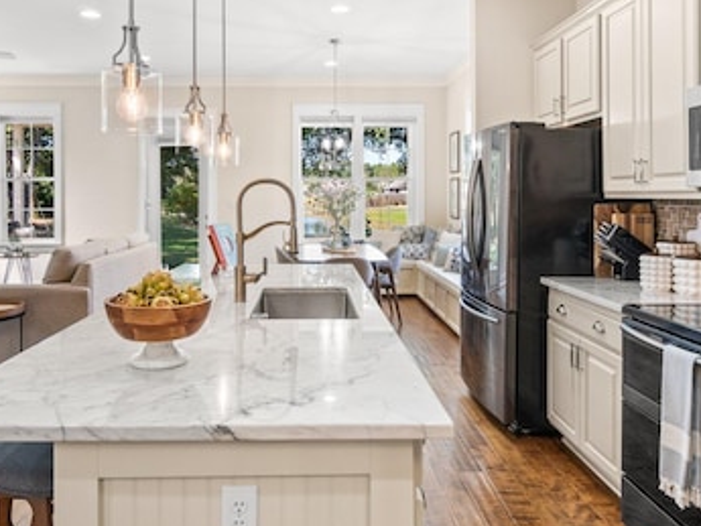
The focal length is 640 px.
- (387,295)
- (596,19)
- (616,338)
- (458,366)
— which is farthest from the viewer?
(387,295)

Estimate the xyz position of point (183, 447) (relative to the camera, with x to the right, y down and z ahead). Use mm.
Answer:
(-334, 365, 1317)

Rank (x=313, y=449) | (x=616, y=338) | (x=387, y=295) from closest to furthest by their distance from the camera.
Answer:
(x=313, y=449)
(x=616, y=338)
(x=387, y=295)

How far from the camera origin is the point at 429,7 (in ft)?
16.5

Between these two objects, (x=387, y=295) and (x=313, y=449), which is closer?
(x=313, y=449)

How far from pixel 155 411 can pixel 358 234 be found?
269 inches

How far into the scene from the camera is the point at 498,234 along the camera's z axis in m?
3.53

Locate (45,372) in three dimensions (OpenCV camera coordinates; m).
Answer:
(-0.77, 0.27, 1.64)

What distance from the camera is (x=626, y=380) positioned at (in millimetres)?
2543

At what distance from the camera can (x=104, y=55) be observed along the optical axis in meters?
6.66

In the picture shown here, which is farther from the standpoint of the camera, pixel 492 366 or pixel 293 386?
pixel 492 366

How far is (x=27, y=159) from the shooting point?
778cm

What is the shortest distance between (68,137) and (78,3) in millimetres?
3176

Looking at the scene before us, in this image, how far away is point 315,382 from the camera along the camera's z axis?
1.56m

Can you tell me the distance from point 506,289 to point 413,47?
12.1 ft

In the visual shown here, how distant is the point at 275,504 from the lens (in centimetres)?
134

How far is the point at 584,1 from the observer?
413 cm

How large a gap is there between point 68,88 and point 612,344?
7130 mm

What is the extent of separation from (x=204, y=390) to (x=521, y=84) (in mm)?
3428

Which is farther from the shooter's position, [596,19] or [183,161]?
[183,161]

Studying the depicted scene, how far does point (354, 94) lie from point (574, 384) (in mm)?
5606

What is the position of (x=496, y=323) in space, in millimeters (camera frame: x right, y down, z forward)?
(795, 323, 3595)
